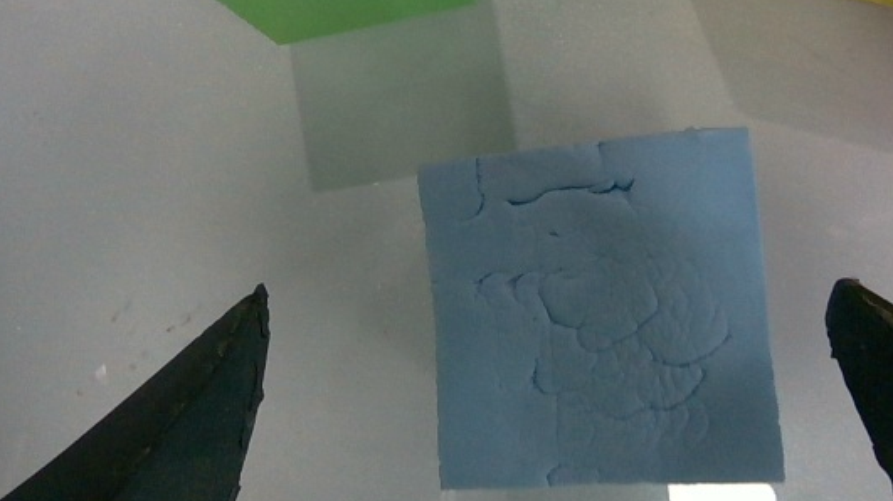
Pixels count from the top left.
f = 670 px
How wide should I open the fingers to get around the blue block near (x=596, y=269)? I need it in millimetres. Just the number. 56
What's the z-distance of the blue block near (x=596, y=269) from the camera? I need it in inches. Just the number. 4.6
